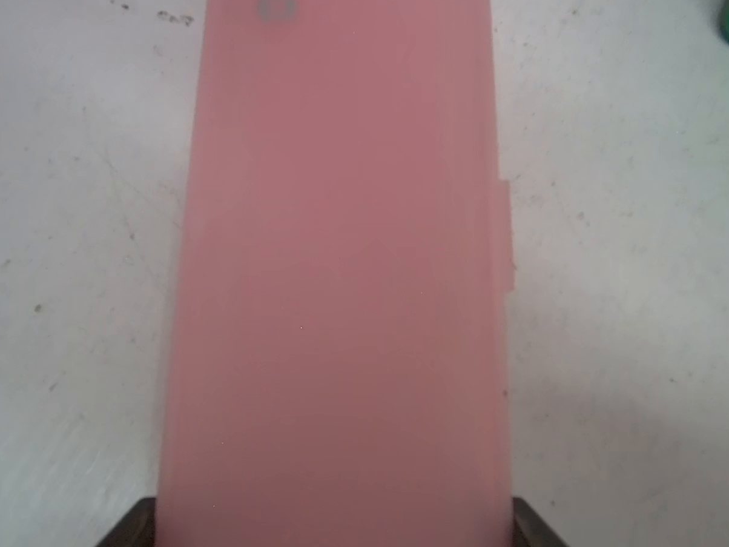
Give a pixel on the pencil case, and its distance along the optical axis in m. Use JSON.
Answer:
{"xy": [336, 242], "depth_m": 0.106}

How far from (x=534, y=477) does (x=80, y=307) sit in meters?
0.13

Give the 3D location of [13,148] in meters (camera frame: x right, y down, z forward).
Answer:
(-0.104, -0.034, 0.116)

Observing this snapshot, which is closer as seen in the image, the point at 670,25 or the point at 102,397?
the point at 102,397

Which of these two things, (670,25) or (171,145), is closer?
(171,145)

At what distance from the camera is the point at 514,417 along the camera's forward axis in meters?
0.11

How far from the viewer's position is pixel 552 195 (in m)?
0.12

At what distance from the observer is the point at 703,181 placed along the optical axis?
5.10 inches

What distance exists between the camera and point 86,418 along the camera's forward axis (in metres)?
0.10

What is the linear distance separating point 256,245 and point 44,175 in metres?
0.07

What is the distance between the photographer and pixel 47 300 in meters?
0.11

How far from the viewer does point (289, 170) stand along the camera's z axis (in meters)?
0.11

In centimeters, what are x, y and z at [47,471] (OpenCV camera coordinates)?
(-8.1, 4.7, 9.8)

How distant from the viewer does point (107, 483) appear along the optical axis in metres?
0.10

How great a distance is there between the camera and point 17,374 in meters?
0.10

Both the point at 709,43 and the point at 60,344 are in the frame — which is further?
the point at 709,43

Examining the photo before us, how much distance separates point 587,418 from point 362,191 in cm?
8.4

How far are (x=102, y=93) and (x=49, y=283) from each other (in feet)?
0.18
